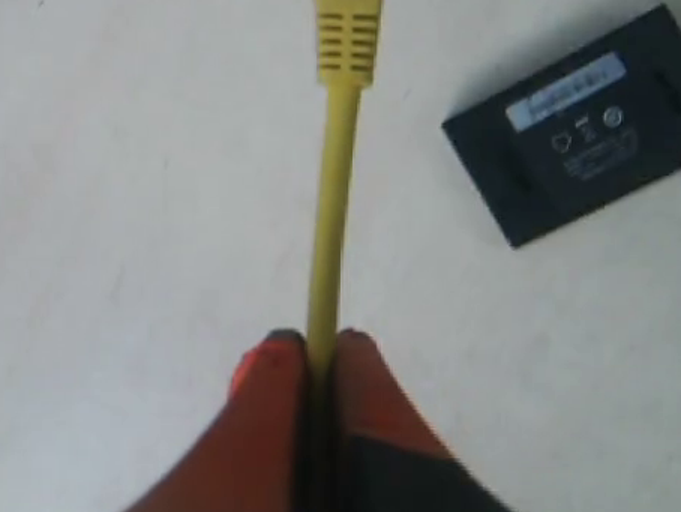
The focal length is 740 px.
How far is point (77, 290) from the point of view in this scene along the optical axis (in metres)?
0.304

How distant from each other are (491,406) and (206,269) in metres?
0.121

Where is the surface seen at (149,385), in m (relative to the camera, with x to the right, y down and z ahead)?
(-0.078, 0.052, 0.305)

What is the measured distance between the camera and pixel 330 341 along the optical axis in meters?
0.109

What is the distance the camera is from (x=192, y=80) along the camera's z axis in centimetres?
28.7

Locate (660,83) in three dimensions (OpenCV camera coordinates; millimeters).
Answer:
(104, -56, 241)

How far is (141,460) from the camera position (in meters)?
0.309

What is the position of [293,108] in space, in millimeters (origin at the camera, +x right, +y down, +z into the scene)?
(-18, -57, 283)

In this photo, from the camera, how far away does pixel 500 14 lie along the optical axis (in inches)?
10.52

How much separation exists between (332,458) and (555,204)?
17.3 cm

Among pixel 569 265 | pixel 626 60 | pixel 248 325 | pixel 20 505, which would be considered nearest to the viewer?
pixel 626 60

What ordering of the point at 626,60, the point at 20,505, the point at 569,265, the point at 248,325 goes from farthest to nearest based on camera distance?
1. the point at 20,505
2. the point at 248,325
3. the point at 569,265
4. the point at 626,60

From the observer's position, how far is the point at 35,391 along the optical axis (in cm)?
31.2

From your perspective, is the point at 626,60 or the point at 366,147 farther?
the point at 366,147

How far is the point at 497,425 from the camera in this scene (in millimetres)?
287

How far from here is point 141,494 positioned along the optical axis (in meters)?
0.311

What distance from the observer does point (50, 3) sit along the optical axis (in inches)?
11.47

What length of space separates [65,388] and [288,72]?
6.27 inches

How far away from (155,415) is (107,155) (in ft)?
0.352

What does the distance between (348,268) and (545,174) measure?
0.082 m

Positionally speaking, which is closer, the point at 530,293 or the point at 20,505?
the point at 530,293

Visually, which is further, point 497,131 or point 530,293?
point 530,293

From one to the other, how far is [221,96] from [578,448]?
0.618ft
